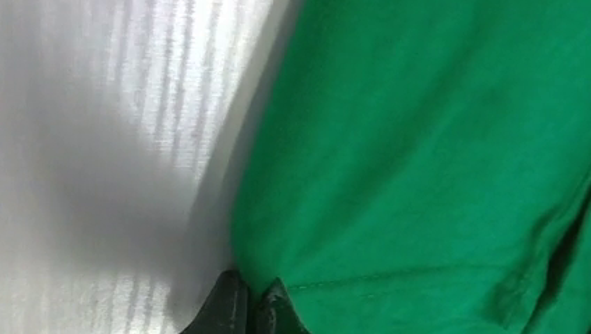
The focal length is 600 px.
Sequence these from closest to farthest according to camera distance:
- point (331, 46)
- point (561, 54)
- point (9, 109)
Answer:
point (9, 109)
point (331, 46)
point (561, 54)

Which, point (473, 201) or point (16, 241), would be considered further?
point (473, 201)

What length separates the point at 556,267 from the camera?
0.225 meters

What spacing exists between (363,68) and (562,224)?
11.6cm

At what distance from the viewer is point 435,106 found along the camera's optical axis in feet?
0.503

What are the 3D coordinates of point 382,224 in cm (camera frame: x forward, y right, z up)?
(16.2, 2.3, -1.6)

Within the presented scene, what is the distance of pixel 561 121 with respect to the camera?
18.3 cm

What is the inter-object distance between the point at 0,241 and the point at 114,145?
28 millimetres

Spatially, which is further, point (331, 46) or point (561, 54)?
point (561, 54)

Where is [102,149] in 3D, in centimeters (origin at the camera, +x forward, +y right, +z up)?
(11.2, -3.7, 0.3)

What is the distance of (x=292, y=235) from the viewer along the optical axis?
0.145 m

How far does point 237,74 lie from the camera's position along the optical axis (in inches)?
4.71

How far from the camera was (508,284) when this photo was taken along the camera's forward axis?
0.213 meters

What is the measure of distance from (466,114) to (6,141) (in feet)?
0.365

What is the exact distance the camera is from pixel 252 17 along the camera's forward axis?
115 mm

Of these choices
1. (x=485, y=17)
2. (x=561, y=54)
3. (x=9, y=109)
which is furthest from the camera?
(x=561, y=54)

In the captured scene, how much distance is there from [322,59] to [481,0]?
4.5cm

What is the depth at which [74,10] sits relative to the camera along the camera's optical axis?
0.320 feet

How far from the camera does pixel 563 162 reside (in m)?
0.195

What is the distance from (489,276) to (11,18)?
16.7 centimetres

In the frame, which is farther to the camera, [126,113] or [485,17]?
[485,17]

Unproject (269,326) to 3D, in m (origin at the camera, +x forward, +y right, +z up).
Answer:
(0.106, -0.005, -0.028)

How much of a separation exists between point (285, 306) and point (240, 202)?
28 mm
